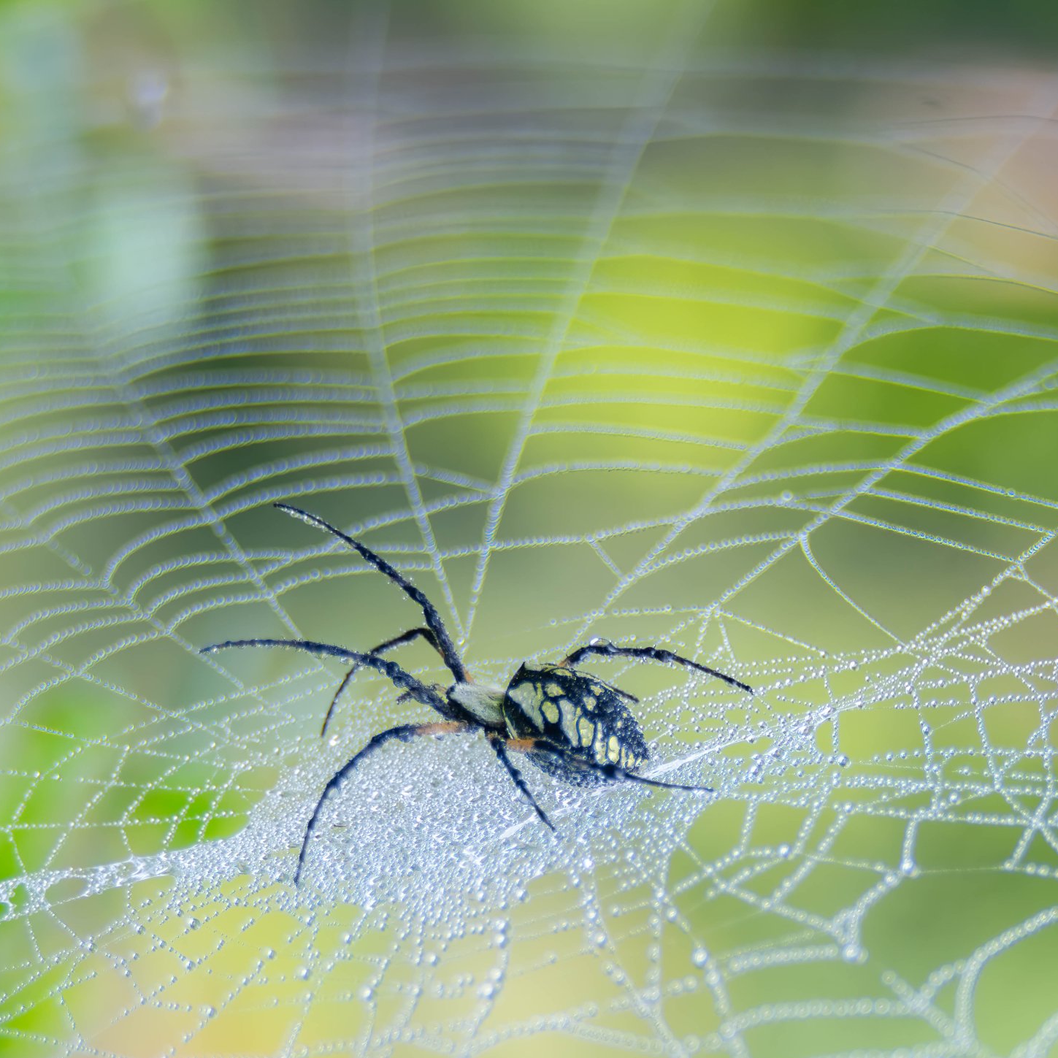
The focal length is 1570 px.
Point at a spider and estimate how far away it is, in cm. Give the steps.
Pixel: (513, 714)
Edges: (205, 648), (710, 788)
Size in the image = sqrt((710 - 205)**2 + (788 - 648)**2) = 524 px
Real size ~ 5.6 cm
Depth = focal length * real size / size in the image = 1570 * 5.6 / 524 = 16.8 cm
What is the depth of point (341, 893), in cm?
16.6
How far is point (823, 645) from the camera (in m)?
0.198
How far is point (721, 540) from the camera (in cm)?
20.8
